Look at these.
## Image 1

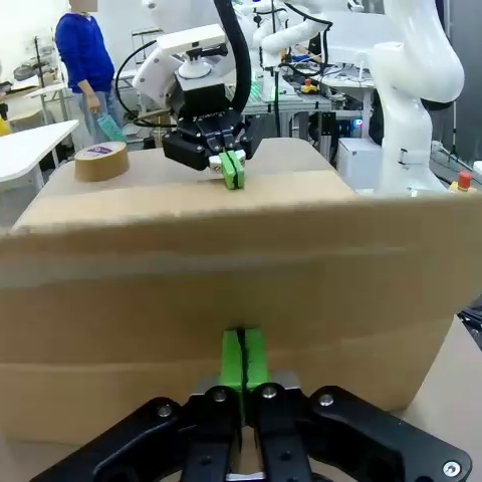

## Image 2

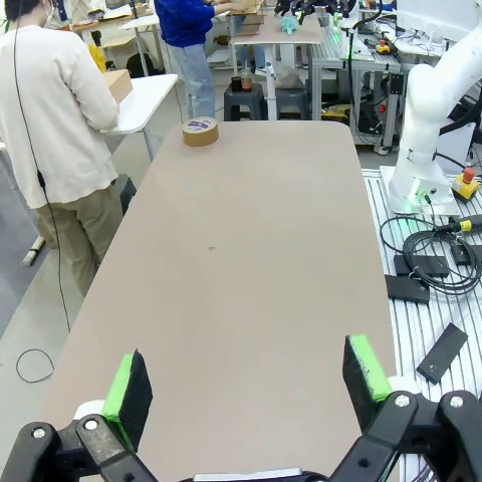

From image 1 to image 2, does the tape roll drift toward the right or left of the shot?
right
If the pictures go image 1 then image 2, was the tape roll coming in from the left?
yes
